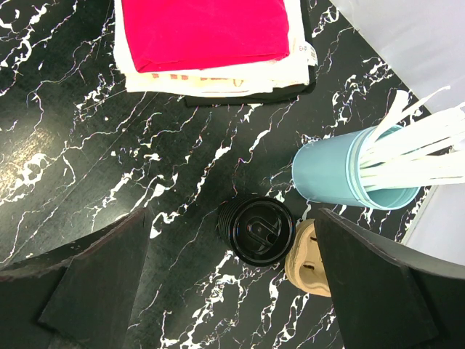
- Setting something down next to the black ribbed cup near (x=256, y=225) but not between the teal cup near (x=327, y=163) and the black ribbed cup near (x=256, y=225), which side of the black ribbed cup near (x=256, y=225) should it go, right or left?
A. left
B. right
- A
- If a tape measure were stretched from the teal cup near (x=327, y=163) to the black ribbed cup near (x=256, y=225), which way would it unroll in the image, left or right?
A. right
B. left
- B
